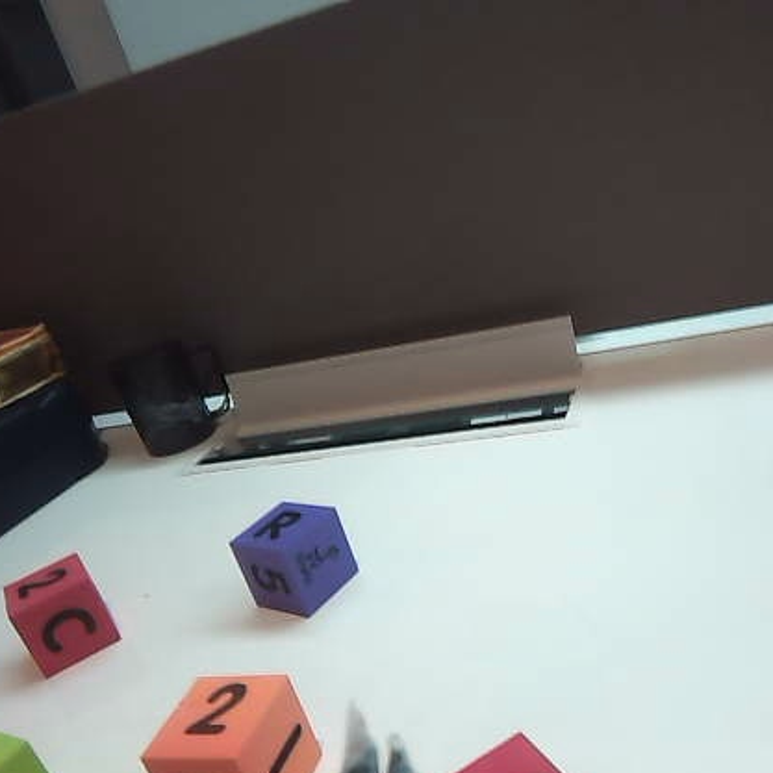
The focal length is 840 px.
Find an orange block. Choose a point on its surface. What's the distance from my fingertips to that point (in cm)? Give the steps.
Where the fingertips would meet: at (380, 770), depth ≈ 9.6 cm
Orange block: at (232, 753), depth ≈ 35.8 cm
Ahead = object depth - fingertip depth = 35.8 - 9.6 = 26.2 cm
Right of the fingertips ≈ -8.7 cm
Down from the fingertips ≈ 9.5 cm
Total distance = √(ahead² + right² + down²) = √(26.2² + (-8.7)² + 9.5²) = 29.2 cm
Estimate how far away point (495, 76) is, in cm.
69.4
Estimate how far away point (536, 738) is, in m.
0.388
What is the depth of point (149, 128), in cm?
79.2
